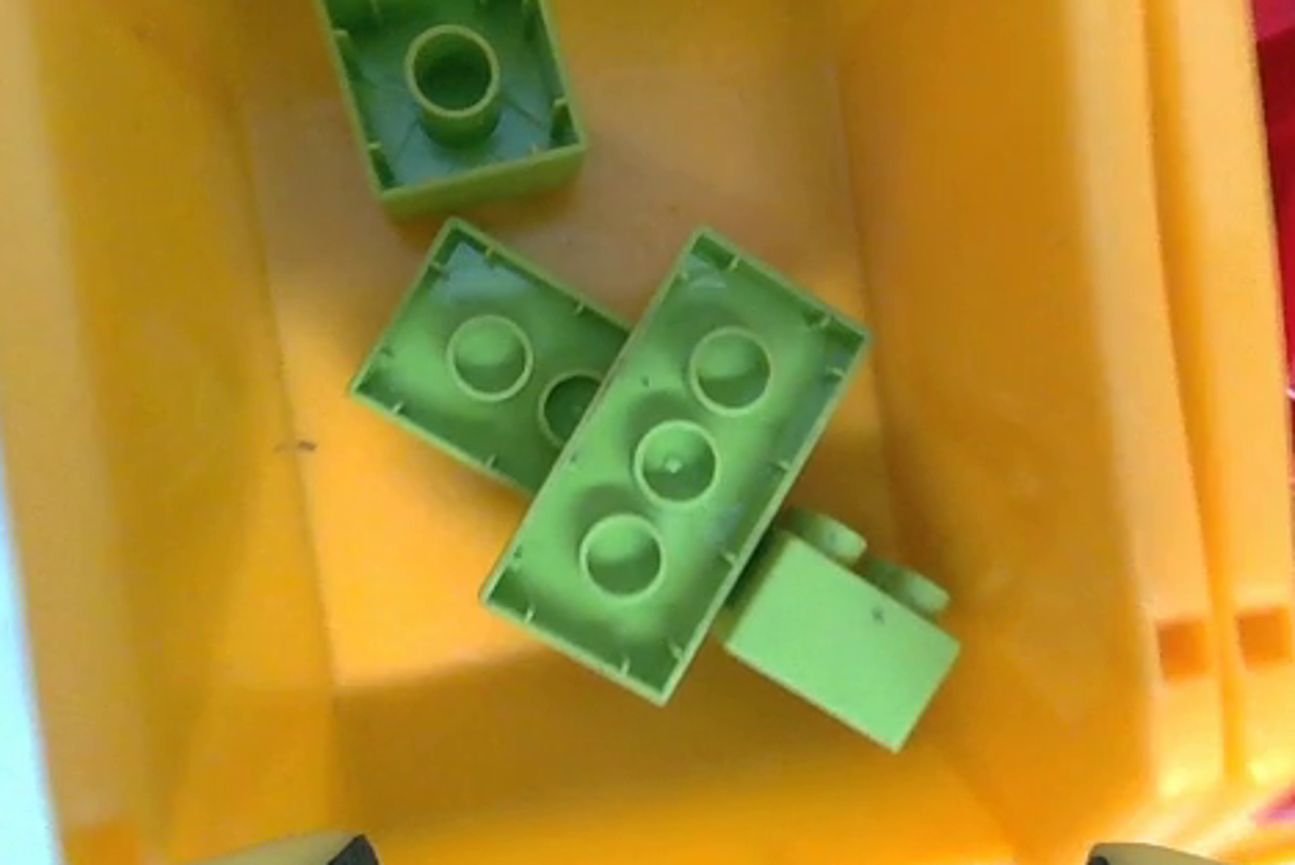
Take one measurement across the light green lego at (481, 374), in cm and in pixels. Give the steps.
Real size ~ 3.1 cm
Edges: (439, 447), (541, 273)
Apparent size = sqrt((541 - 439)**2 + (447 - 273)**2) = 202 px
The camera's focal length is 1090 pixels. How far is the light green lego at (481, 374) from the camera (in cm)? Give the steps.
Depth = focal length * real size / apparent size = 1090 * 3.1 / 202 = 16.7 cm
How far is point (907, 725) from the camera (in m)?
0.162
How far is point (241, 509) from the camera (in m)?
0.140
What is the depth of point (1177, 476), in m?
0.119
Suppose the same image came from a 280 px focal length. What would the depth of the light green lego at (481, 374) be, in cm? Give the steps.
Depth = focal length * real size / apparent size = 280 * 3.1 / 202 = 4.3 cm
